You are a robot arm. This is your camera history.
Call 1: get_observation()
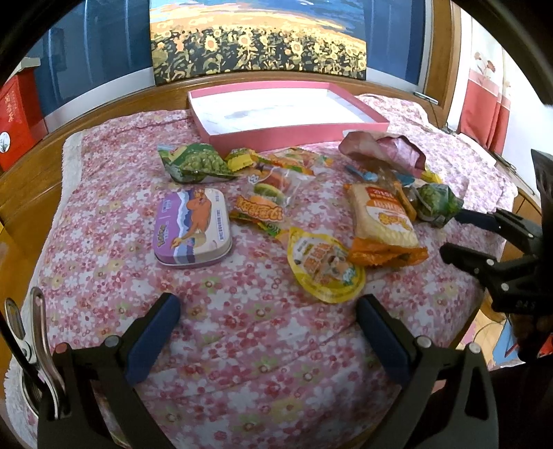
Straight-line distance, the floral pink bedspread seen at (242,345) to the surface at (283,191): 4 in.
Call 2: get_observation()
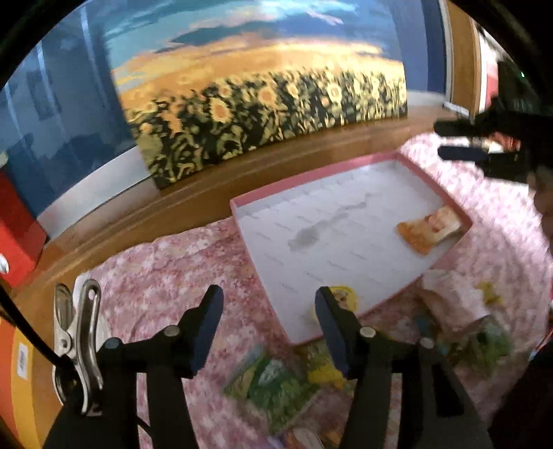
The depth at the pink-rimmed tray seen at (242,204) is 10 in.
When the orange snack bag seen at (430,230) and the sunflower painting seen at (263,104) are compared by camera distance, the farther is the sunflower painting.
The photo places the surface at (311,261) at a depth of 8 in.
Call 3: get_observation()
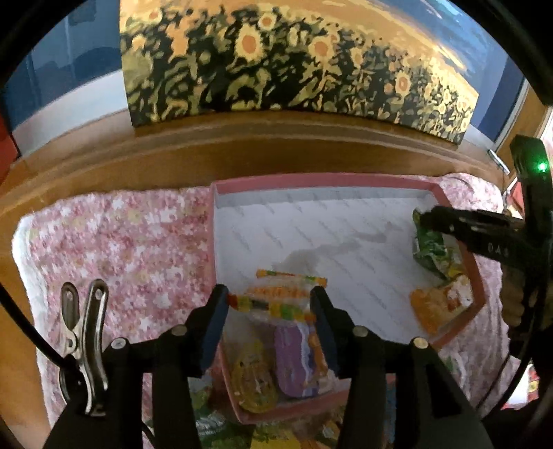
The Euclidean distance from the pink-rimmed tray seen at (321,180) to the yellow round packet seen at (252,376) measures 7 in.
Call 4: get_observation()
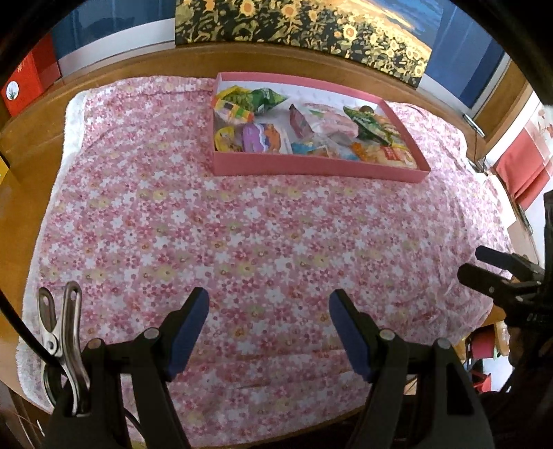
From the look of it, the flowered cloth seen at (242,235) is 7 in from the camera.
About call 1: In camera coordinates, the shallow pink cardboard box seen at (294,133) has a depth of 8 in.
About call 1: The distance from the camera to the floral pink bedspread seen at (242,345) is 3 in.
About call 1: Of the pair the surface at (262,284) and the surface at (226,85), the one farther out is the surface at (226,85).
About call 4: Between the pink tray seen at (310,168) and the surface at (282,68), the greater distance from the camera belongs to the surface at (282,68).
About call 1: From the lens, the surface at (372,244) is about 4 in away.
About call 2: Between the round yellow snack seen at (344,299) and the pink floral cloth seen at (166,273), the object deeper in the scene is the pink floral cloth.
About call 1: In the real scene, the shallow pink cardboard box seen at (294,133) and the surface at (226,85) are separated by 7 in, point to point.
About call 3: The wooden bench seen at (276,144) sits 7 in from the camera.
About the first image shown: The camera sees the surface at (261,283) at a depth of 4 in.
